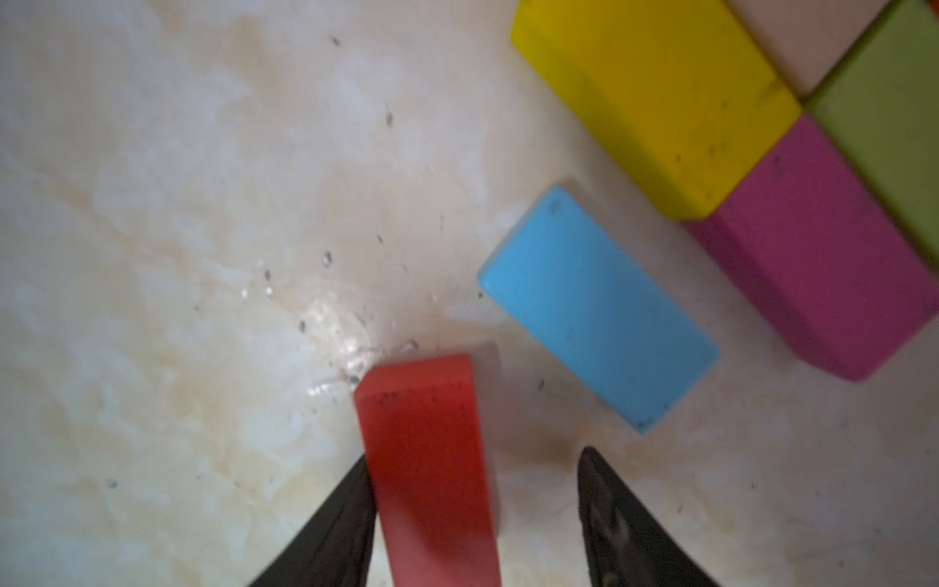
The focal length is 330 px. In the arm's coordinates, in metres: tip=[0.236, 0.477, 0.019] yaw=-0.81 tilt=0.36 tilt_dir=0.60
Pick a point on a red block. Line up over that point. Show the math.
Red block: pixel (429, 458)
Going straight down, the gripper lands at: (472, 477)
Error right in the picture ≈ -0.012 m
Error up in the picture ≈ 0.012 m
Picture right, in the arm's axes = (cos(yaw), sin(yaw)) = (cos(-0.81), sin(-0.81)) = (0.689, -0.724)
Picture up, in the arm's axes = (-sin(yaw), cos(yaw)) = (0.724, 0.689)
Move = error right × picture right + error up × picture up = -0.012 × (0.689, -0.724) + 0.012 × (0.724, 0.689) = (0.000, 0.017) m
Target = tip + move = (0.236, 0.477) + (0.000, 0.017) = (0.236, 0.494) m
Length of the move = √(0.000² + 0.017²) = 0.017 m
Lined up before the move (within 0.02 m)? 0.017 < 0.02, so yes
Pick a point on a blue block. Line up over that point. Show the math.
Blue block: pixel (599, 309)
Going straight down, the gripper lands at: (472, 477)
Error right in the picture ≈ 0.029 m
Error up in the picture ≈ 0.048 m
Picture right, in the arm's axes = (cos(yaw), sin(yaw)) = (cos(-0.81), sin(-0.81)) = (0.689, -0.724)
Picture up, in the arm's axes = (-sin(yaw), cos(yaw)) = (0.724, 0.689)
Move = error right × picture right + error up × picture up = 0.029 × (0.689, -0.724) + 0.048 × (0.724, 0.689) = (0.055, 0.012) m
Target = tip + move = (0.236, 0.477) + (0.055, 0.012) = (0.291, 0.489) m
Length of the move = √(0.055² + 0.012²) = 0.056 m
Lined up before the move (within 0.02 m)? 0.056 ≥ 0.02, so no
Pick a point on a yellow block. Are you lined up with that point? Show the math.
Yellow block: pixel (655, 97)
Going straight down, the gripper lands at: (472, 477)
Error right in the picture ≈ 0.037 m
Error up in the picture ≈ 0.091 m
Picture right, in the arm's axes = (cos(yaw), sin(yaw)) = (cos(-0.81), sin(-0.81)) = (0.689, -0.724)
Picture up, in the arm's axes = (-sin(yaw), cos(yaw)) = (0.724, 0.689)
Move = error right × picture right + error up × picture up = 0.037 × (0.689, -0.724) + 0.091 × (0.724, 0.689) = (0.091, 0.036) m
Target = tip + move = (0.236, 0.477) + (0.091, 0.036) = (0.327, 0.513) m
Length of the move = √(0.091² + 0.036²) = 0.098 m
Lined up (within 0.02 m)? 0.098 ≥ 0.02, so no
